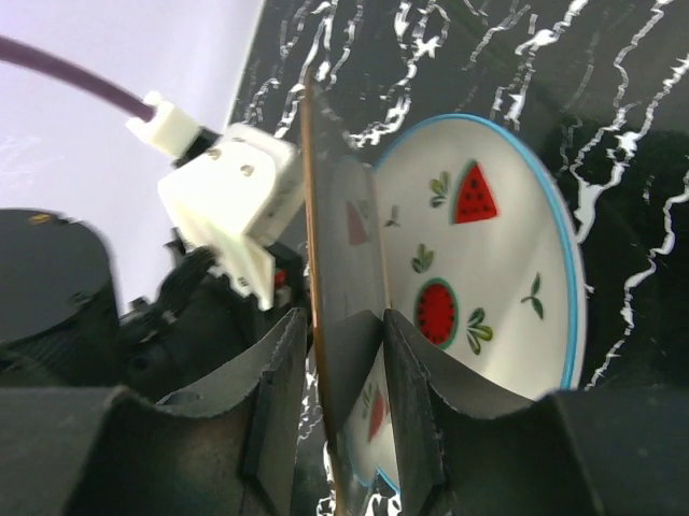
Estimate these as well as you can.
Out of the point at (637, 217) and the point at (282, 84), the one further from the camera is the point at (282, 84).
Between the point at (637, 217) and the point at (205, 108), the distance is 504mm.
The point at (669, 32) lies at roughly 196mm from the camera.
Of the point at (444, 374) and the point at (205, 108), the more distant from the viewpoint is the point at (205, 108).
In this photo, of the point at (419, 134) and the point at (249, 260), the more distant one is the point at (419, 134).
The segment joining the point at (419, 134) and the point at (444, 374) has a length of 219mm.
